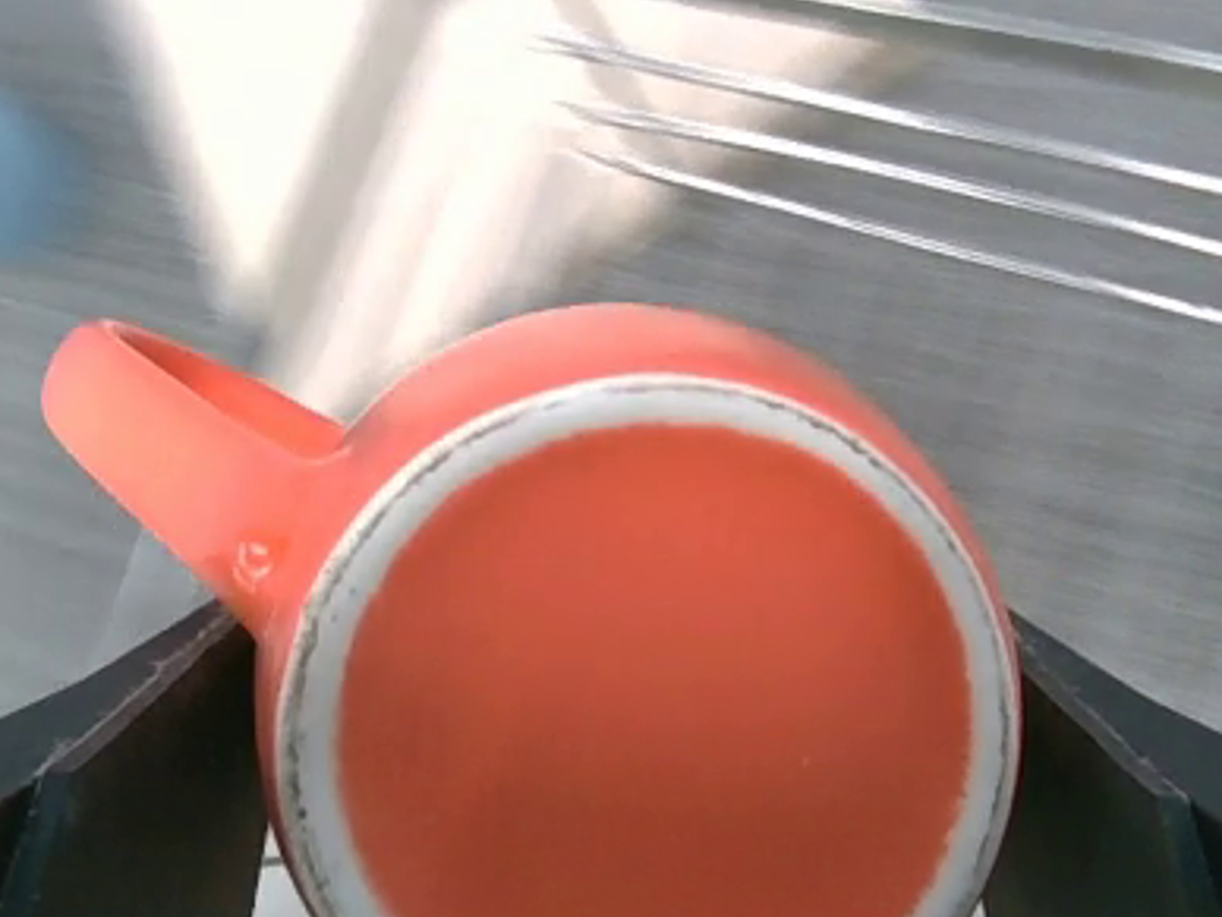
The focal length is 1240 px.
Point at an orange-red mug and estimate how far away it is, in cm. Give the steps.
Location: (647, 795)
Opposite edges: (266, 792), (912, 445)
Apparent span = √((912 - 266)² + (792 - 445)²) = 733 px
True span ≈ 5.7 cm
Distance = focal length · true span / apparent span = 1240 · 5.7 / 733 = 9.6 cm
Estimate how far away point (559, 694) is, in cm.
9.5
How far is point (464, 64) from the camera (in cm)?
40.8
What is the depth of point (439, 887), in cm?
9.4
